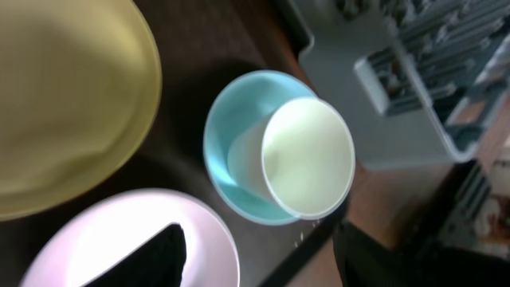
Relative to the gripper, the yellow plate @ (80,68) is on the left.
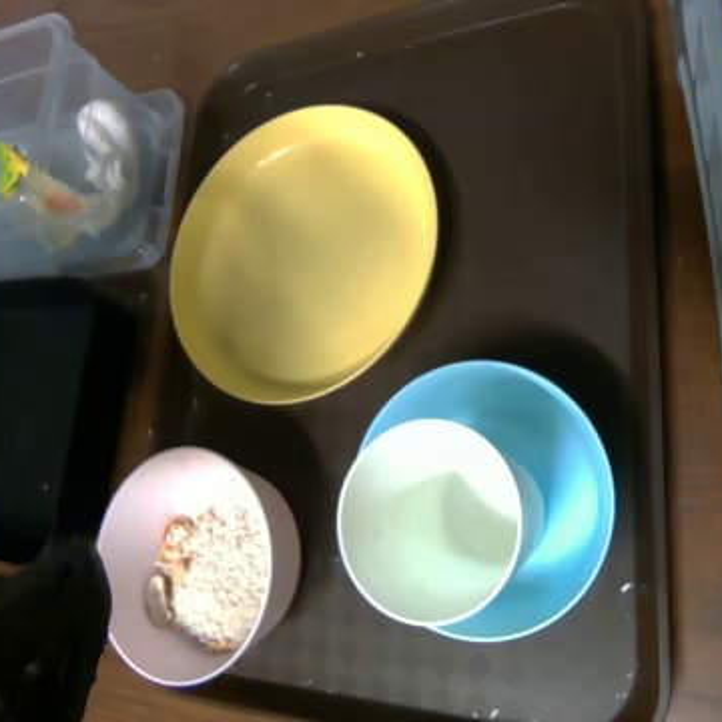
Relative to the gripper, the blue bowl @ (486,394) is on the right.
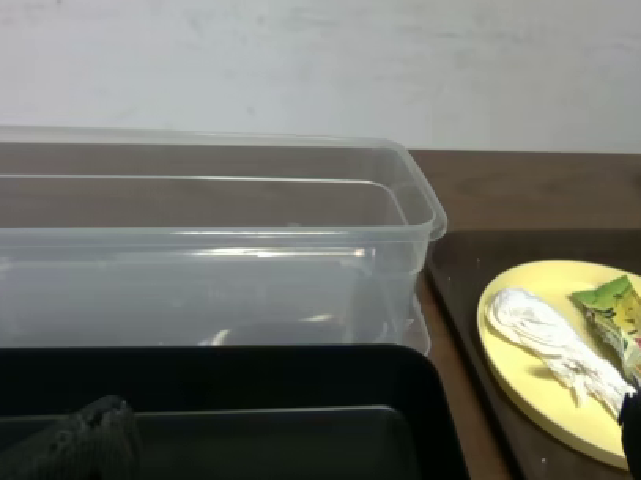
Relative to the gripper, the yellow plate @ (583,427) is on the right.
